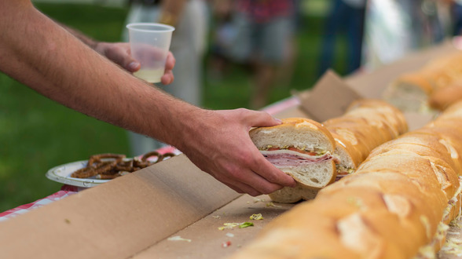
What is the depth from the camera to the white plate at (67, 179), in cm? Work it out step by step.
Edge pixels: (49, 179), (109, 179)
Physical size parallel to the image plane: about 26.7 cm
Size in the image = 109 - 49 = 60 px
Focal length: about 620 px
Distance from the camera = focal length * physical size / size in the image = 620 * 26.7 / 60 = 275.9 cm
